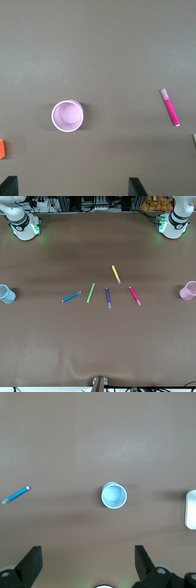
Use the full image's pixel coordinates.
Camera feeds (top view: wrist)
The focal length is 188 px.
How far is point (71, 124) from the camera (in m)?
0.610
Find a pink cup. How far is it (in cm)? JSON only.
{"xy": [68, 115], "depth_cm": 61.7}
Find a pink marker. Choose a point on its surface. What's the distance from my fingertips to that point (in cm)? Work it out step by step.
Where the fingertips would meet: at (73, 189), depth ≈ 16.4 cm
Pink marker: at (170, 107), depth ≈ 60.4 cm
Ahead = object depth - fingertip depth = 60.4 - 16.4 = 44.0 cm
Right of the fingertips ≈ 28.5 cm
Down from the fingertips ≈ -9.8 cm
Total distance = √(ahead² + right² + down²) = √(44.0² + 28.5² + (-9.8)²) = 53.3 cm
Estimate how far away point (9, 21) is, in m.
0.586
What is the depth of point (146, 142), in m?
0.629
